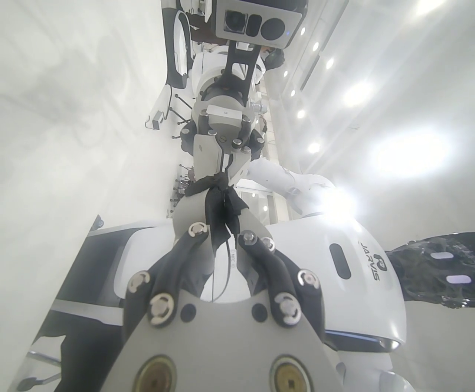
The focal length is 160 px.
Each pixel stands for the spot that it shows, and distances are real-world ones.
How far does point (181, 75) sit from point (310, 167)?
4.508 meters

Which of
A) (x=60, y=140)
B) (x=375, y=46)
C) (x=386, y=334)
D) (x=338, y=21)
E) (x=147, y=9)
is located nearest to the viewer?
(x=60, y=140)

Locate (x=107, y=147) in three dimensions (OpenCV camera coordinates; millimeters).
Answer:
(-212, -83, 290)

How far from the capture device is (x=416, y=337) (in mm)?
2718

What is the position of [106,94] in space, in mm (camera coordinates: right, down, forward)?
(-198, -163, 269)

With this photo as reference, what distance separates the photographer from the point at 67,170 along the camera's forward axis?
0.216 metres

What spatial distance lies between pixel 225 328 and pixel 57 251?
279 mm

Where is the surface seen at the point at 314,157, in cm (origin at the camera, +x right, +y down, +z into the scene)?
(262.8, -111.9, 502.9)

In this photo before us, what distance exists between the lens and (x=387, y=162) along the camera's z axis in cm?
340.2

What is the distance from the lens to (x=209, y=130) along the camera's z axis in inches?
5.93

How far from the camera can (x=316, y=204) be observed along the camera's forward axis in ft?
1.685

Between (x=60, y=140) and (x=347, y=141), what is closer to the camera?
(x=60, y=140)

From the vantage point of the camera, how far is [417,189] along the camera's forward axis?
116.77 inches

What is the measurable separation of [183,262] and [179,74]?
2418 mm

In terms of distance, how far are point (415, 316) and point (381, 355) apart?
407.9 cm

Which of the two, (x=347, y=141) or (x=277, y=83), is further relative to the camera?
(x=277, y=83)

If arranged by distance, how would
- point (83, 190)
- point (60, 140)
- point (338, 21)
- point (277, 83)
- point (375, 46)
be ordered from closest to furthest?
1. point (60, 140)
2. point (83, 190)
3. point (375, 46)
4. point (338, 21)
5. point (277, 83)

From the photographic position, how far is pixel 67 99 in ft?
0.665

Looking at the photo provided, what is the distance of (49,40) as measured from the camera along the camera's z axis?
173 mm

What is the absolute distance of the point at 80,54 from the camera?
0.212 metres

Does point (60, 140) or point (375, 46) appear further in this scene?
point (375, 46)

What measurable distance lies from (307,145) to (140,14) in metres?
5.739

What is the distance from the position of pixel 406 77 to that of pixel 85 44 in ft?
16.791
